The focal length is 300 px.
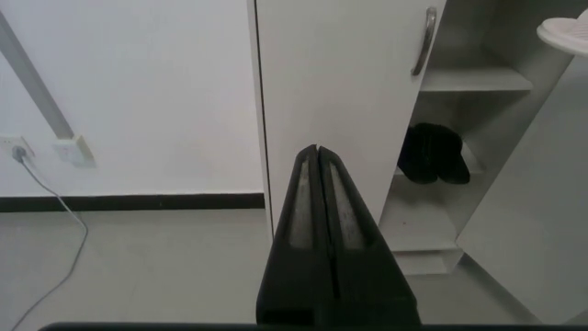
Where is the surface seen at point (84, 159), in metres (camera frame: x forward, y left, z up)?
(0.765, 0.526, 0.026)

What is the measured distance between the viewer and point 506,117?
0.541 m

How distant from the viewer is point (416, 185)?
2.680ft

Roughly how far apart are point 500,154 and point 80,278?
990 millimetres

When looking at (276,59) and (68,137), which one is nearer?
(276,59)

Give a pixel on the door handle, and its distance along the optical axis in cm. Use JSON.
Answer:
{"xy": [424, 41], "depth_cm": 36.0}

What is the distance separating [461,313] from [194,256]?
2.215 ft

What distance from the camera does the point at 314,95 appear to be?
1.317ft

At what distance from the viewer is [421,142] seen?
637mm

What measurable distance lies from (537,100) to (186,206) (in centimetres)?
85.2

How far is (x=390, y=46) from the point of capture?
0.365 metres

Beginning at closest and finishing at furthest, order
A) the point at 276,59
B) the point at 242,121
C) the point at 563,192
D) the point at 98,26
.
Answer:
the point at 276,59, the point at 563,192, the point at 98,26, the point at 242,121

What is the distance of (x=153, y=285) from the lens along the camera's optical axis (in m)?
0.747

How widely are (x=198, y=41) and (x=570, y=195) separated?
68.4cm

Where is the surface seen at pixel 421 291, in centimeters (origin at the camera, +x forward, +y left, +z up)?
(74.0, -31.8, -29.7)

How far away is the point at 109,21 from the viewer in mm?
567

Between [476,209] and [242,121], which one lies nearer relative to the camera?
[476,209]

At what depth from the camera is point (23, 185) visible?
849 millimetres
